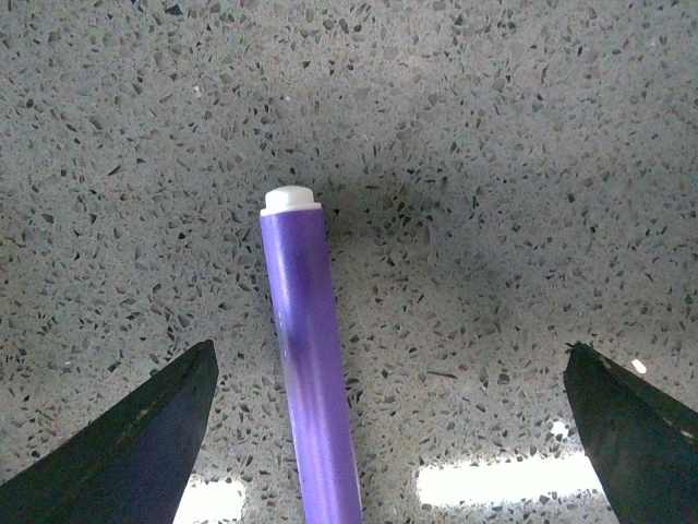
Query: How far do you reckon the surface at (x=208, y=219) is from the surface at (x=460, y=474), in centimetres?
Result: 9.8 cm
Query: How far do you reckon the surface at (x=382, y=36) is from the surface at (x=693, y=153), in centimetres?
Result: 8.9 cm
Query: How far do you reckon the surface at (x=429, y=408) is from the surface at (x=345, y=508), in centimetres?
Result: 3.4 cm
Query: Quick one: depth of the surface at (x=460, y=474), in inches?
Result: 4.8 in
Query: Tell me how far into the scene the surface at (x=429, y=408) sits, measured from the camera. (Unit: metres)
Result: 0.119 m
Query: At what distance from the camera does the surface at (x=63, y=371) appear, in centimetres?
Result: 11.5 cm
